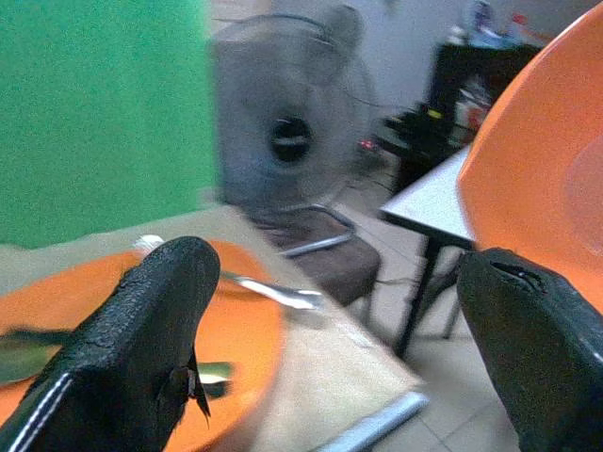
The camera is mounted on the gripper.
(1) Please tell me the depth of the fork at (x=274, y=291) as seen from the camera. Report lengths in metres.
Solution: Approximately 0.327 metres
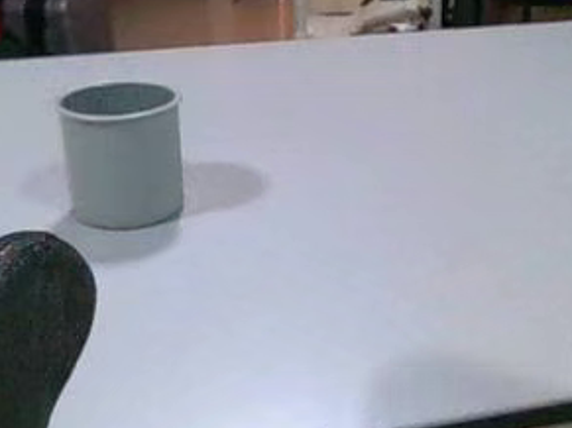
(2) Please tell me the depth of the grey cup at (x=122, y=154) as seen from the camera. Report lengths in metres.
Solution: Approximately 0.462 metres
